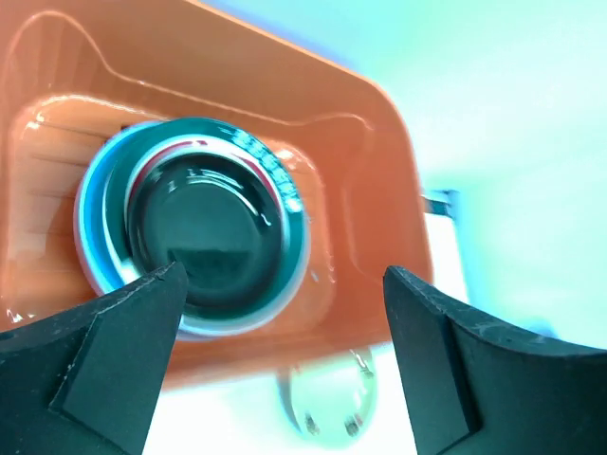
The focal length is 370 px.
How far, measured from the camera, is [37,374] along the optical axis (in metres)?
0.068

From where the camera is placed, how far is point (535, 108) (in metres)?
0.500

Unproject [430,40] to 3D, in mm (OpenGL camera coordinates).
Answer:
(130, 185, -358)

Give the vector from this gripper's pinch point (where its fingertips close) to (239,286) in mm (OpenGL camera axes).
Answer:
(-48, -35, -198)

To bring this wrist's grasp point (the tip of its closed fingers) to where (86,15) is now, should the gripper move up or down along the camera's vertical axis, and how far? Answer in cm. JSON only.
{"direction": "up", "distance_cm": 17.3}

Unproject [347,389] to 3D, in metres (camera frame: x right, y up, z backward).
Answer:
(0.069, -0.212, -0.497)

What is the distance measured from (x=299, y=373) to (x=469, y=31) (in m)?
0.413

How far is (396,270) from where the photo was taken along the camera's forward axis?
0.444ft

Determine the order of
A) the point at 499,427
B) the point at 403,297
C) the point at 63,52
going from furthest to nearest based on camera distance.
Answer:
the point at 63,52 > the point at 403,297 > the point at 499,427

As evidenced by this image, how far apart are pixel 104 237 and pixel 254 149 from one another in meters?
0.173

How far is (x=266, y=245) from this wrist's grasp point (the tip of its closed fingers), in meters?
0.227

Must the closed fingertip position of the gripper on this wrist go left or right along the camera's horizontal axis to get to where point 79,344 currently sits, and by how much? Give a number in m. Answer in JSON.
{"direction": "left", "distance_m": 0.042}

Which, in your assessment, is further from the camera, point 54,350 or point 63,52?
point 63,52

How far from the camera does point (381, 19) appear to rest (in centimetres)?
32.9

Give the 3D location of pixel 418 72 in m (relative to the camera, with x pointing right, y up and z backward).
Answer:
(0.134, 0.173, -0.404)

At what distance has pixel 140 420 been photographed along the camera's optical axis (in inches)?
4.36

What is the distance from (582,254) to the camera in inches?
25.52

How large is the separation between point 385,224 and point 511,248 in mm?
446

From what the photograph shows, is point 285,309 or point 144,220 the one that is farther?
point 285,309

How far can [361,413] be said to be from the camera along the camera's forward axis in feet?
1.617

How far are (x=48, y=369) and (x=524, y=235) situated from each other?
0.816 meters

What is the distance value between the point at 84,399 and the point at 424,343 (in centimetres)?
8.5

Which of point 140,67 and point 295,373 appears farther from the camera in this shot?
point 295,373

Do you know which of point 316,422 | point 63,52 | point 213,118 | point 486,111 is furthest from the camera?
point 486,111

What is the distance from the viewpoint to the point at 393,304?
135mm

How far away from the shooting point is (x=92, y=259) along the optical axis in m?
0.269

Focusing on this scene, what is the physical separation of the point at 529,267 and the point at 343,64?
0.571m
